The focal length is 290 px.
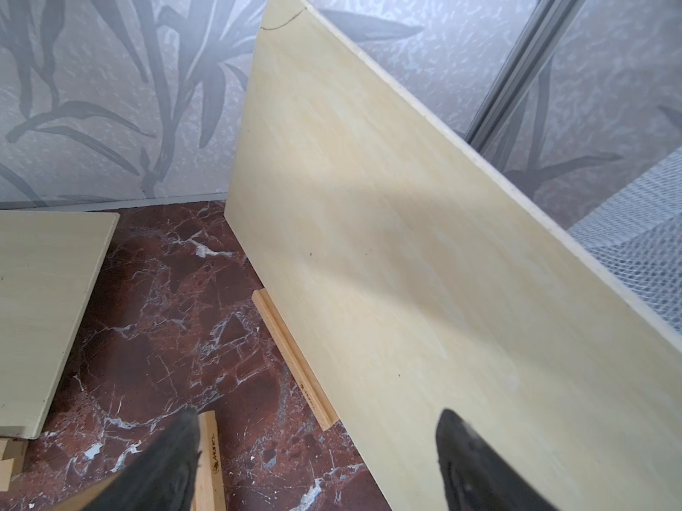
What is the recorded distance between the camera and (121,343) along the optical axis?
1.334 feet

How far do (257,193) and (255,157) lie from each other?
4.3cm

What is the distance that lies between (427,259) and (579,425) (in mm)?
122

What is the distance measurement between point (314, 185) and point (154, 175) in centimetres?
38.9

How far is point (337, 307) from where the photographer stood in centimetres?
30.5

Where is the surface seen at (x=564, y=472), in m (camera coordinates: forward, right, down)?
(0.188, 0.136, 0.124)

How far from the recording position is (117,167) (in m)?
0.472

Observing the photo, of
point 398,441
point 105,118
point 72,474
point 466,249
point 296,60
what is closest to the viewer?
point 466,249

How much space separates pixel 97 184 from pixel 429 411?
627mm

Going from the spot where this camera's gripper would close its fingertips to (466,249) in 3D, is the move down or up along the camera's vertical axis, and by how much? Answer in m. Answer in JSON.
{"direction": "up", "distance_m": 0.055}

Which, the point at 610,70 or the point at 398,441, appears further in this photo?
the point at 610,70

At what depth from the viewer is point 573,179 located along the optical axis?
0.390 metres

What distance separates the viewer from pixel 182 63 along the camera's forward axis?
14.18 inches

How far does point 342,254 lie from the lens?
0.280 meters

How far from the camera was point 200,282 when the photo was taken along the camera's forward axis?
46.1 cm

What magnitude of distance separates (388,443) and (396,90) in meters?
0.303

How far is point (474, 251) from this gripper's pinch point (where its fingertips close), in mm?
146

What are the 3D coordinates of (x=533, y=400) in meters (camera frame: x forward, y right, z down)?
(0.191, 0.120, 0.085)

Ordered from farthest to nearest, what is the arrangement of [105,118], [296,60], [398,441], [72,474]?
1. [105,118]
2. [72,474]
3. [398,441]
4. [296,60]

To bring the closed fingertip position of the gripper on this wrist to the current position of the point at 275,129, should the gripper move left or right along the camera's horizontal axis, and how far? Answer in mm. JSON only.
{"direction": "left", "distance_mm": 63}

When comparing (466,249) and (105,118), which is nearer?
(466,249)

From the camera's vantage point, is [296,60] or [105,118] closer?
[296,60]

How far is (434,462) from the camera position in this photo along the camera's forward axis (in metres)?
0.260

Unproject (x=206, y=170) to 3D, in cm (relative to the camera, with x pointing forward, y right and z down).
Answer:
(51.1, -25.1, -14.6)

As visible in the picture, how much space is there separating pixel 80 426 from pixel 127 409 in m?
0.061

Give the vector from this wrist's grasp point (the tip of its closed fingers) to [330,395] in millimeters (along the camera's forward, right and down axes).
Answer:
(263, -7, 112)

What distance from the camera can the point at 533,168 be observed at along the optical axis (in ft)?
1.464
